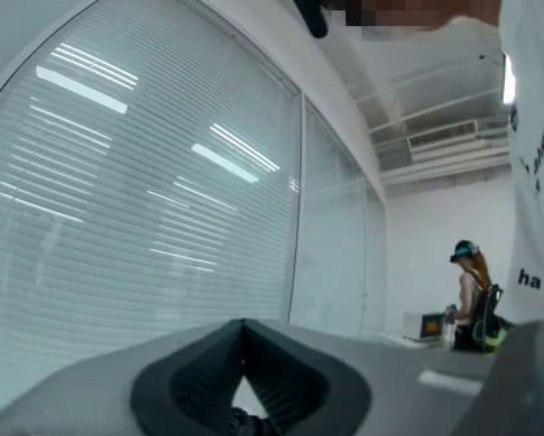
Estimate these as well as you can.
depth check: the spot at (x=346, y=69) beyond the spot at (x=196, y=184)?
yep

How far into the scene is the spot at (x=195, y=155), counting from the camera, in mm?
688 millimetres

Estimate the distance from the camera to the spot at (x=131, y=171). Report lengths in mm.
497 millimetres

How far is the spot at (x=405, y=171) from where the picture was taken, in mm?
3371 millimetres

